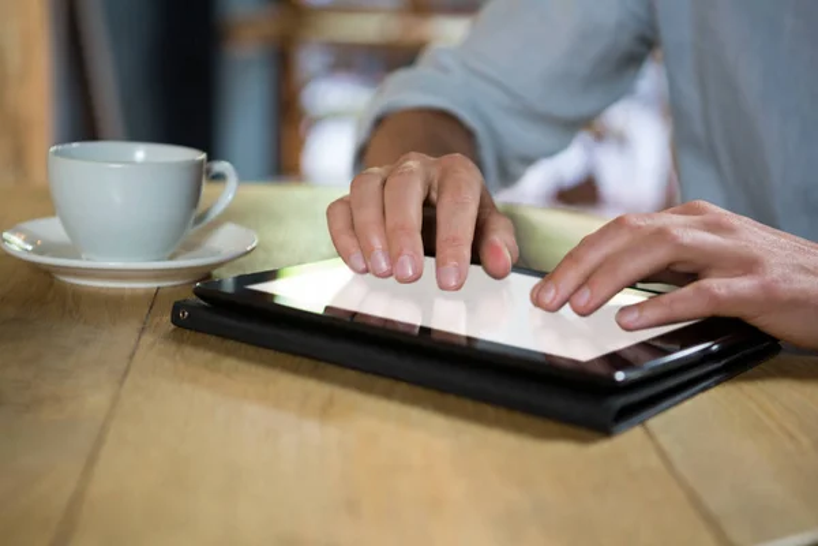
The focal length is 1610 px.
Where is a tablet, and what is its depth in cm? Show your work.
Pixel: (480, 322)
Opposite edges: (198, 285), (762, 343)
Size in the image = √((762 − 198)² + (343 − 285)²) = 567 px
Real size ≈ 27.5 cm
Distance from the camera = focal length × real size ÷ size in the image = 1610 × 27.5 ÷ 567 = 78.1 cm
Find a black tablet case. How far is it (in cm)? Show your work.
Pixel: (475, 377)
Opposite edges: (172, 320), (769, 356)
Size in the image = √((769 − 172)² + (356 − 320)²) = 598 px
Real size ≈ 27.4 cm
Distance from the camera = focal length × real size ÷ size in the image = 1610 × 27.4 ÷ 598 = 73.8 cm
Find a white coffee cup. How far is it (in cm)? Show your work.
Pixel: (132, 197)
Opposite edges: (52, 197), (235, 194)
Size in the image = √((235 − 52)² + (197 − 194)²) = 183 px
Real size ≈ 10.4 cm
Distance from the camera = focal length × real size ÷ size in the image = 1610 × 10.4 ÷ 183 = 91.5 cm
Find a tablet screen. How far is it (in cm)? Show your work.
Pixel: (460, 307)
Opposite edges: (247, 287), (680, 328)
Size in the image = √((680 − 247)² + (328 − 287)²) = 435 px
Real size ≈ 21.6 cm
Distance from the camera = focal length × real size ÷ size in the image = 1610 × 21.6 ÷ 435 = 79.9 cm
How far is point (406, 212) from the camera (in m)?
0.877
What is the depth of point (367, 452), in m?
0.667
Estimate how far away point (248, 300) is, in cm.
79.1
